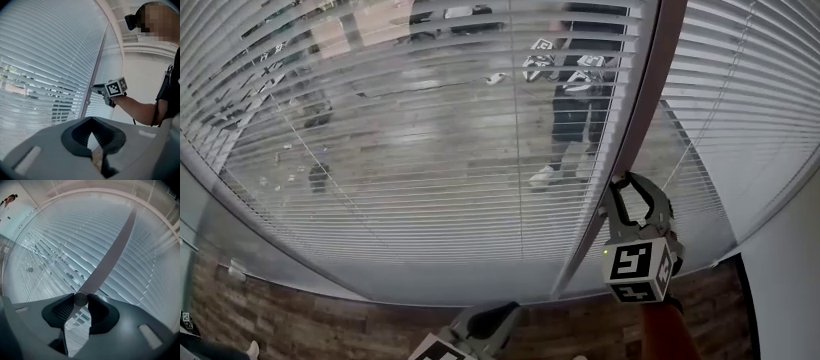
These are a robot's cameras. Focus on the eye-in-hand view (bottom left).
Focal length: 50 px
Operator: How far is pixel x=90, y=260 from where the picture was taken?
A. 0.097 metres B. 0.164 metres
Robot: B.
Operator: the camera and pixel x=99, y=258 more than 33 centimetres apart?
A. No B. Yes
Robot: A.
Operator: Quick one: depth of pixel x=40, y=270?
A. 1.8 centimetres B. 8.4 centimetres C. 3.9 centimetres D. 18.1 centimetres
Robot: D.
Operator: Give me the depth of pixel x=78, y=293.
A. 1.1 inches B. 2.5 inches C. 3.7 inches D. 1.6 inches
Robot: C.
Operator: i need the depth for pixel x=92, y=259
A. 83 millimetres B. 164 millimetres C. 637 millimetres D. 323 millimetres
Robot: B.
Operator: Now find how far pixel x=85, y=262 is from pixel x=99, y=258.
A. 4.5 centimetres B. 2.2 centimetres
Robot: A.
